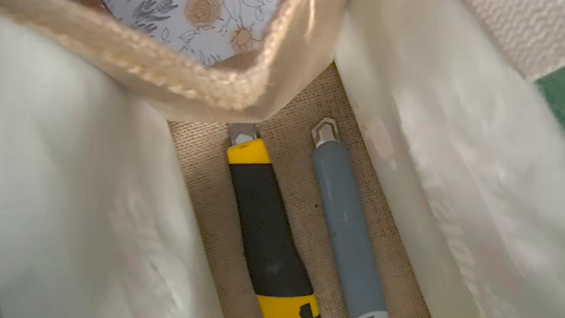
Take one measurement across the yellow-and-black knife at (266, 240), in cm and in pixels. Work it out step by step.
True span: about 3.6 cm
Endpoints: (243, 248), (292, 232)
Apparent span = sqrt((292 - 243)^2 + (248 - 232)^2) = 52 px
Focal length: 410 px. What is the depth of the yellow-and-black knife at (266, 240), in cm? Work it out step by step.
Distance from the camera = focal length * true span / apparent span = 410 * 3.6 / 52 = 28.4 cm
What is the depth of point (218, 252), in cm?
29.9
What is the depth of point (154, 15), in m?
0.320
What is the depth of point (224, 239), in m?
0.301
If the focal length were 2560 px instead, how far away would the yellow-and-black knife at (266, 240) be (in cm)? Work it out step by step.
Distance from the camera = focal length * true span / apparent span = 2560 * 3.6 / 52 = 177.2 cm
